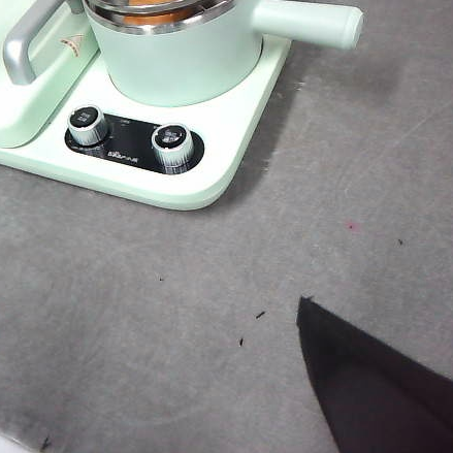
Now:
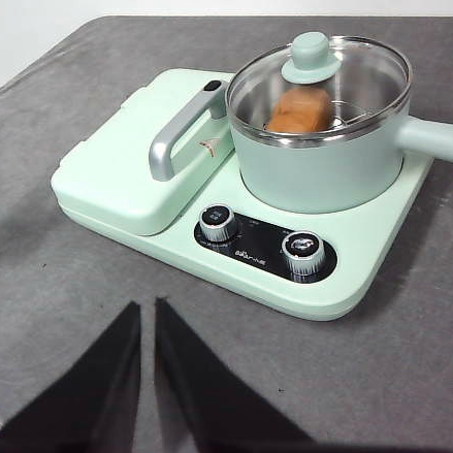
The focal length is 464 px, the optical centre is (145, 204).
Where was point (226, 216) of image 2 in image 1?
[95, 116]
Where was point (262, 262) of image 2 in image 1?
[135, 160]
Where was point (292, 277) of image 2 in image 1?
[164, 170]
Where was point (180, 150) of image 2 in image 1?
[39, 50]
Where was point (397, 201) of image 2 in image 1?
[258, 86]
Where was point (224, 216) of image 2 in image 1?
[93, 117]
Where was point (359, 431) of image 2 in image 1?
[233, 303]
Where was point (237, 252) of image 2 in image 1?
[110, 153]
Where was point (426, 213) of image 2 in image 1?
[286, 98]
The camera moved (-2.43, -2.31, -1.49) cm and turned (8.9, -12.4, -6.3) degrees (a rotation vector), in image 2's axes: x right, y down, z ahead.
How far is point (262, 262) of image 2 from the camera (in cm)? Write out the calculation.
Match in image 1: (135, 160)
Lens distortion: small
Corrected for the turn = (135, 160) rotated by (-8.9, 12.4, 6.3) degrees = (237, 237)
Disparity in x = 237 - 262 = -25 px
Pixels from centre = 237 - 145 = 92 px
Depth = (focal length · move right - pixels from centre · move ahead) / disparity = (464 · (-2.43) - 92 · (-1.49)) / (-25) = (-1127.52 - (-137.08)) / (-25) = -990.44 / (-25) = 39.6 cm
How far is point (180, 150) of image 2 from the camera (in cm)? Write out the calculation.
Match in image 1: (39, 50)
Lens distortion: small
Corrected for the turn = (39, 50) rotated by (-8.9, 12.4, 6.3) degrees = (156, 125)
Disparity in y = 125 - 150 = -25 px
Pixels from centre = 125 - 204 = -79 px
Depth = (focal length · move down - pixels from centre · move ahead) / disparity = (464 · (-2.31) - (-79) · (-1.49)) / (-25) = (-1071.84 - 117.71) / (-25) = -1189.55 / (-25) = 47.6 cm
